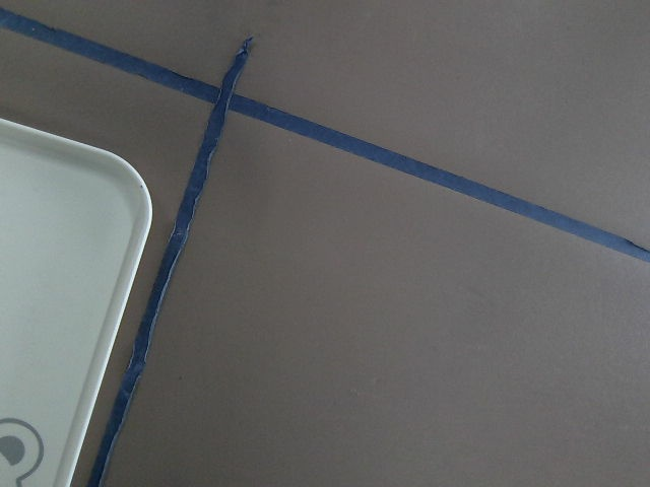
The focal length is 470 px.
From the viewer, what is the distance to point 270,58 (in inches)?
11.20

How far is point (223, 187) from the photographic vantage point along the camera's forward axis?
0.281 m

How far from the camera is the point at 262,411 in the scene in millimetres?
287

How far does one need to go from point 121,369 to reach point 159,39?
0.192 metres

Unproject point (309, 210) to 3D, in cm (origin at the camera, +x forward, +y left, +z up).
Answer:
(29.0, 1.0, 2.2)

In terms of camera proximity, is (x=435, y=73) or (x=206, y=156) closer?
(x=206, y=156)

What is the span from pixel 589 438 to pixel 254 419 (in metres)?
0.232

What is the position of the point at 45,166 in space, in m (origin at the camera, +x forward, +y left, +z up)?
(0.260, 0.155, 0.044)

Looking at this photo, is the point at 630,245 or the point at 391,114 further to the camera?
the point at 630,245

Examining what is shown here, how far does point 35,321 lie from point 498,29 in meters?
0.334

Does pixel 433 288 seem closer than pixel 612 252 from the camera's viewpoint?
Yes

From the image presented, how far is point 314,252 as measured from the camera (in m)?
0.291

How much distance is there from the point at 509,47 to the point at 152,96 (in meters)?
0.229

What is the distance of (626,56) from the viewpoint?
1.076 feet

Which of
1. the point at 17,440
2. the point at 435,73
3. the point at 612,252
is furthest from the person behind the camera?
the point at 612,252

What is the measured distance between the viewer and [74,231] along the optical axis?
0.264 metres

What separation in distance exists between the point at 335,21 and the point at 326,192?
0.105 m

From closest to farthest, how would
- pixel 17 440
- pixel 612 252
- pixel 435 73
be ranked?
pixel 17 440
pixel 435 73
pixel 612 252

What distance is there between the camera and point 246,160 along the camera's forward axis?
0.283 meters

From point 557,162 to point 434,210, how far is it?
0.309 feet

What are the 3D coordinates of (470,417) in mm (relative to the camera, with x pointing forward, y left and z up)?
(311, -96, -113)

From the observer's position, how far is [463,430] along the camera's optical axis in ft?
1.017

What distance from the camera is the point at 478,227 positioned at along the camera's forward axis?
0.310 m
